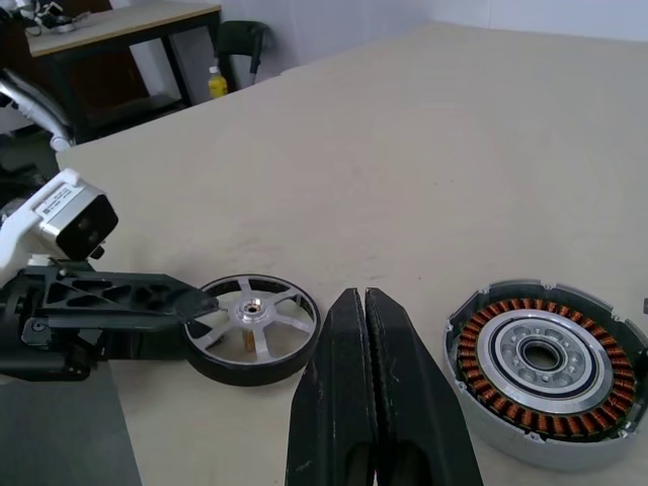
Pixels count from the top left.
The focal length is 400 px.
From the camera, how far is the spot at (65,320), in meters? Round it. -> 0.19 meters
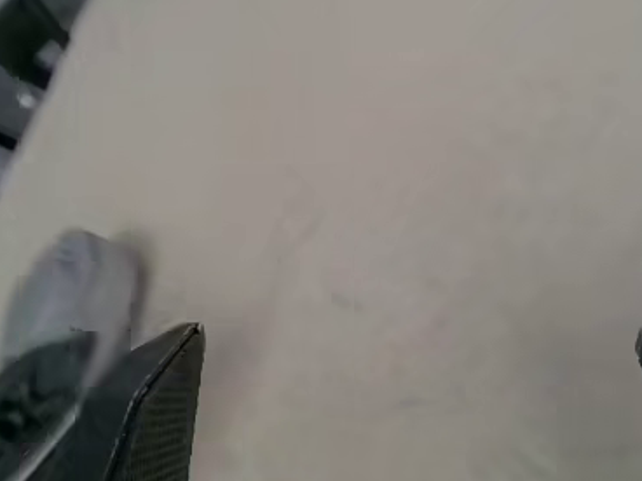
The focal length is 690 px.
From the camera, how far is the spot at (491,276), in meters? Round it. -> 0.19 meters
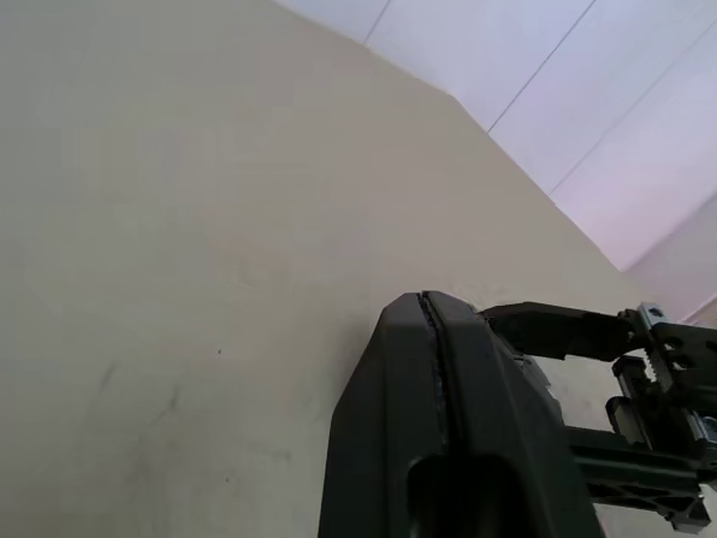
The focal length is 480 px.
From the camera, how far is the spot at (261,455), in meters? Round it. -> 0.16 meters
